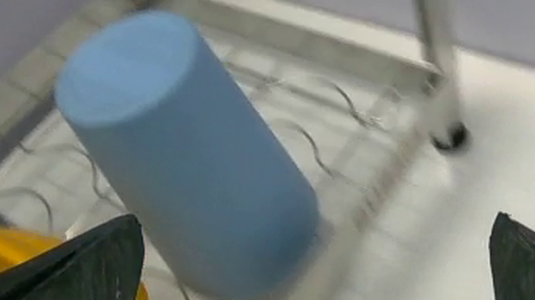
To look directly at the light blue cup, should a person facing the camera head-on turn left or right?
Answer: right
Would the light blue cup be cut away before the middle if you cropped the photo bit by bit from its left side?
Answer: yes
